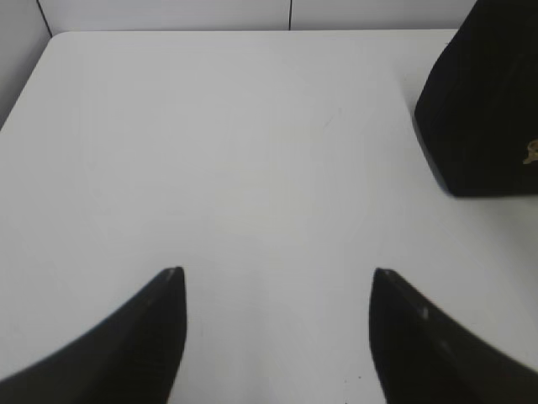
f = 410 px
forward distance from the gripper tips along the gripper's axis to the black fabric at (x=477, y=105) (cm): 30
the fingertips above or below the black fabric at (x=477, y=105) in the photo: below
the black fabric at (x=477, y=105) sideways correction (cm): 19 to the right
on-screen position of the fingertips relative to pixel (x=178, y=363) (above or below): above
